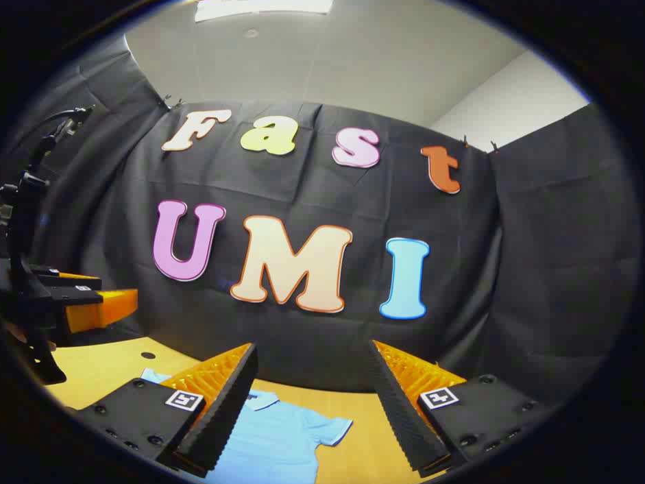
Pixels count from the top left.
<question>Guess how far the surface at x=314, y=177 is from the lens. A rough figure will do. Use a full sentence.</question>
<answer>The camera is separated from the surface at x=314, y=177 by 81 centimetres.</answer>
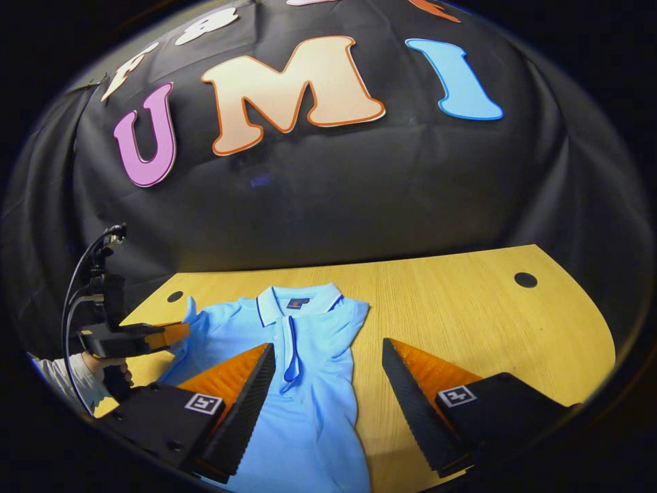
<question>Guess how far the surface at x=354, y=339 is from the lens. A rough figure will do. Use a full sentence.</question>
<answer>The camera is separated from the surface at x=354, y=339 by 29 centimetres.</answer>
